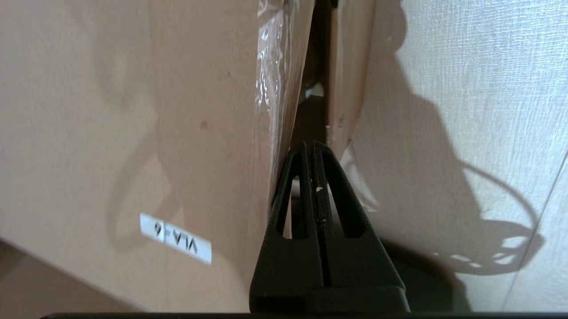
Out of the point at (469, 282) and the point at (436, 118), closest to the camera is the point at (436, 118).
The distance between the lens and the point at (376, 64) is 28.1 centimeters.
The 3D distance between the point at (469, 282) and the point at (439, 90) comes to 33.5 centimeters.
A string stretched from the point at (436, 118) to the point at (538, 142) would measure 8.9 centimeters.
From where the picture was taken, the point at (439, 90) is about 26.9 centimeters away.
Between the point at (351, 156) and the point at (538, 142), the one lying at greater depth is the point at (351, 156).
